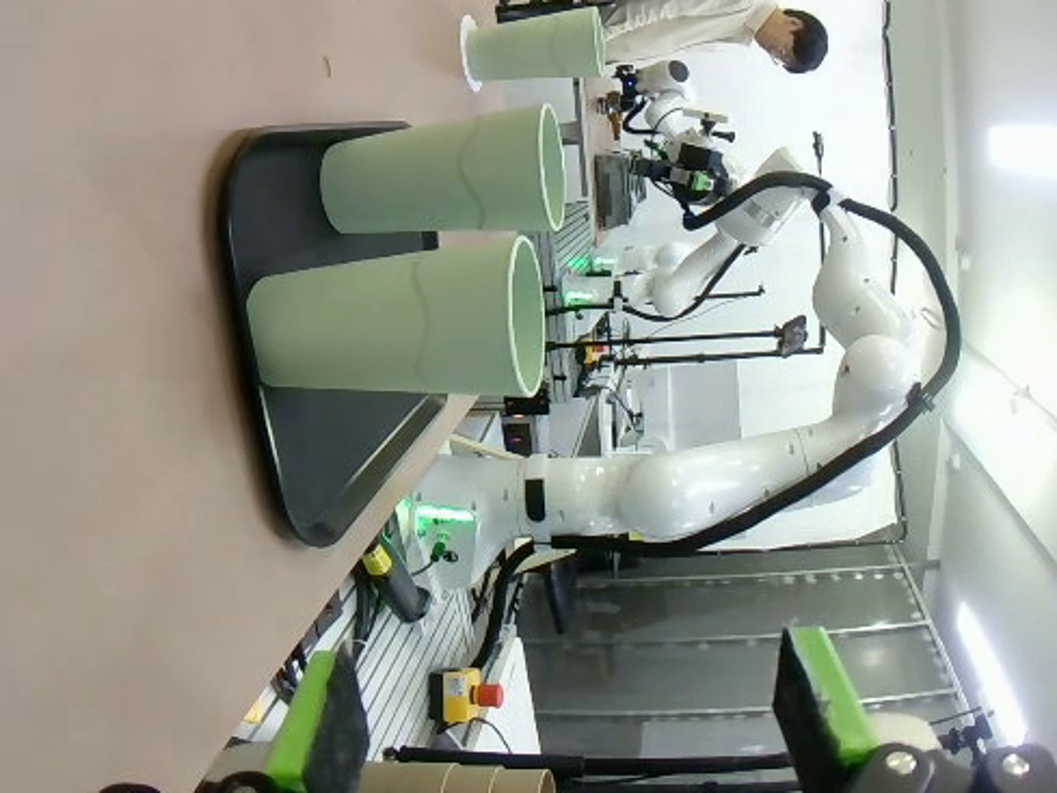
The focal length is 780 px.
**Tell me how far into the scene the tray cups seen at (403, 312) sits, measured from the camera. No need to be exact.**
0.38 m

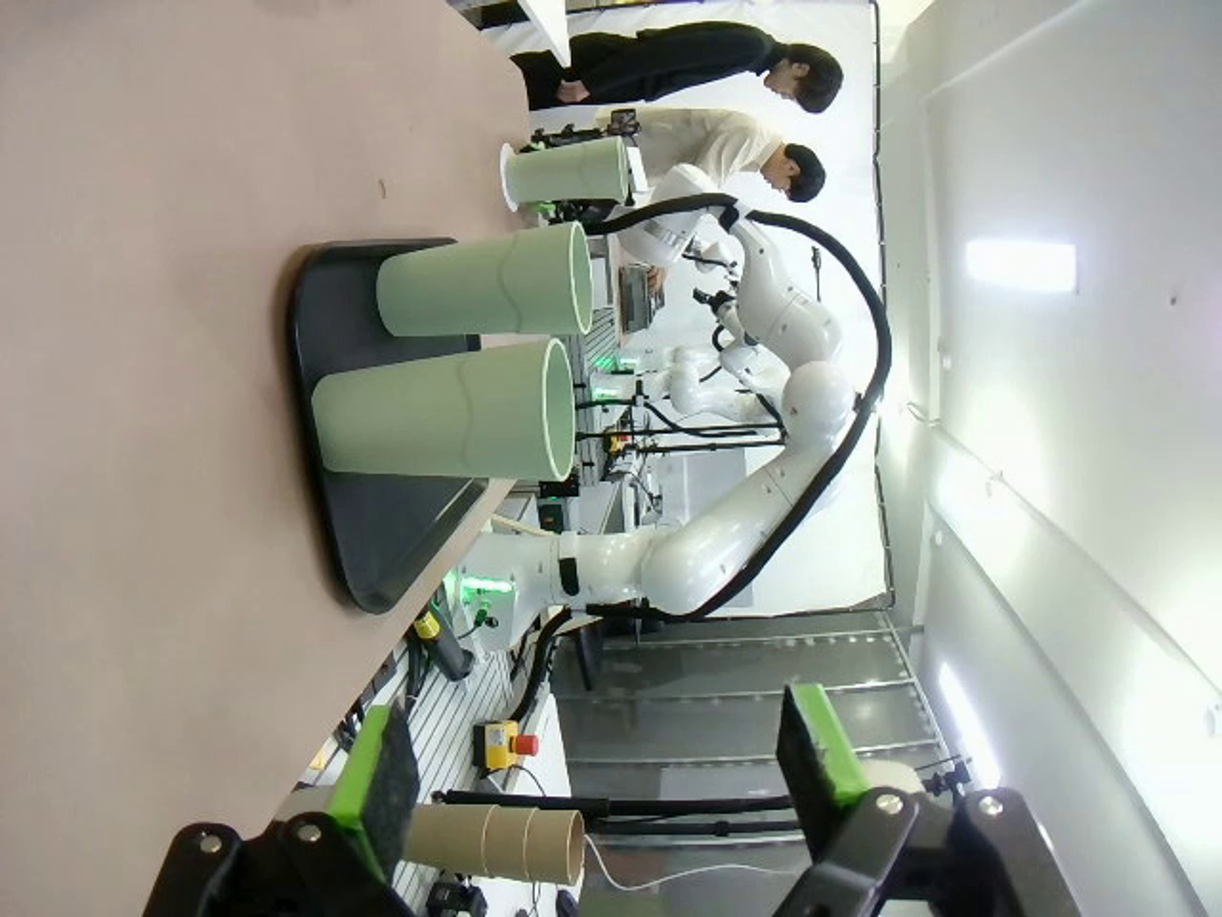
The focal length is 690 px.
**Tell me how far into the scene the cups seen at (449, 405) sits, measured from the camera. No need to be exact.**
0.38 m

